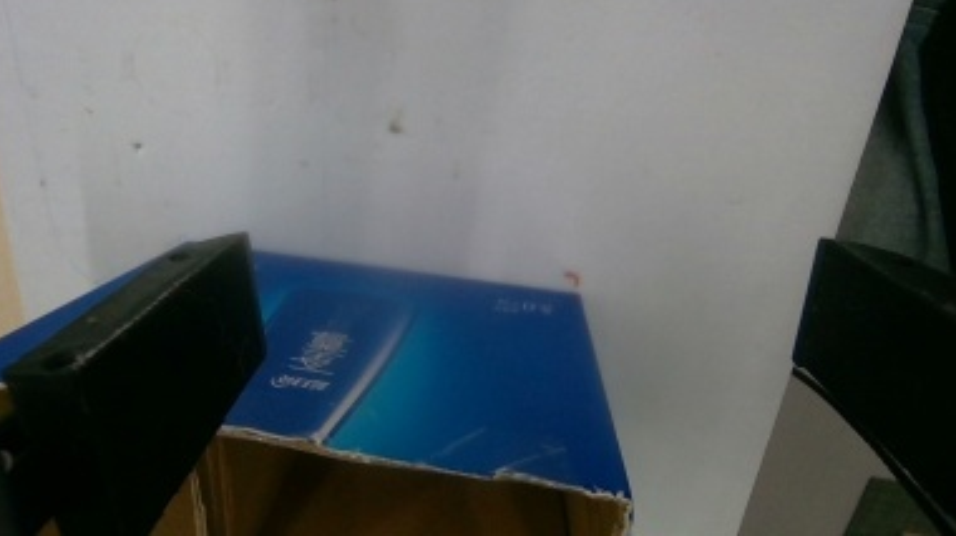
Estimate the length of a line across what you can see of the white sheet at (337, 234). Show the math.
Actual size ~ 49.8 cm
Edge pixels: (11, 234), (831, 234)
Apparent size = 831 - 11 = 820 px
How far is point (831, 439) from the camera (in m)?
0.446
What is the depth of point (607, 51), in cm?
28.7
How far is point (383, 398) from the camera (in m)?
0.210
